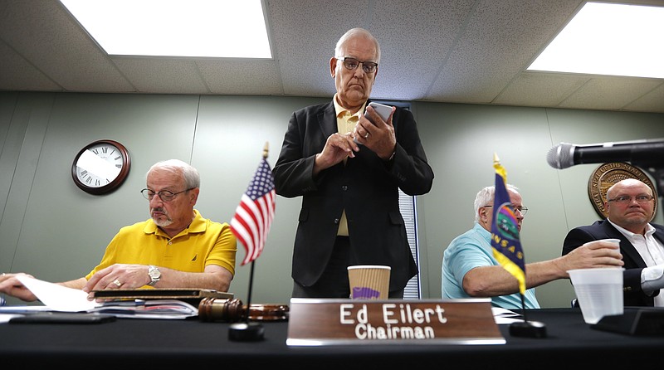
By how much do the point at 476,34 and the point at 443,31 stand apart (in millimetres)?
242

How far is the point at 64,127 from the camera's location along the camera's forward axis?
10.7ft

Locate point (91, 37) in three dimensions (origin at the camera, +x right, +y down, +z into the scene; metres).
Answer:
(-1.76, -1.08, 2.67)

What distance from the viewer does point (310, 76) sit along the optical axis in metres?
3.10

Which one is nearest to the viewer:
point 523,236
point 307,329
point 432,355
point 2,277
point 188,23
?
point 432,355

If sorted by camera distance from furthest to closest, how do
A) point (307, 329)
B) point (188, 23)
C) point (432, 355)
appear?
point (188, 23)
point (307, 329)
point (432, 355)

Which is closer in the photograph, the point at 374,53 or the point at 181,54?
the point at 374,53

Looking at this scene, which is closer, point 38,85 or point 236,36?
point 236,36

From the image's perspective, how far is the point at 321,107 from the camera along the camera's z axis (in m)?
1.41

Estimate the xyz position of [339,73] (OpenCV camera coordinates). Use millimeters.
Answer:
(29, -411, 1345)

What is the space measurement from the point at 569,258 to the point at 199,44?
2704mm

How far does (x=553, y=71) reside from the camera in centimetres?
303

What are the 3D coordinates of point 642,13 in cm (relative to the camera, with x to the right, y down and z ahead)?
(206, -114, 243)

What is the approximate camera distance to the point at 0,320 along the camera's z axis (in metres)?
0.61

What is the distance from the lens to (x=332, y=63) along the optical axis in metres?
1.45

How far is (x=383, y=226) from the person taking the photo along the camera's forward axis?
1.14 m

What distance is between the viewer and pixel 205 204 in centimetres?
312

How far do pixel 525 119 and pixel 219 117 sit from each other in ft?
9.60

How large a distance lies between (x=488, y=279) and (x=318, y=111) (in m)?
0.88

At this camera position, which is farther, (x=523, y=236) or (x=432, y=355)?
(x=523, y=236)

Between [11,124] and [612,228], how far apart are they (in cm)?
471

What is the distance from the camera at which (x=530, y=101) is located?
11.5ft

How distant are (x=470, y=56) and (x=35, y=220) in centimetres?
377
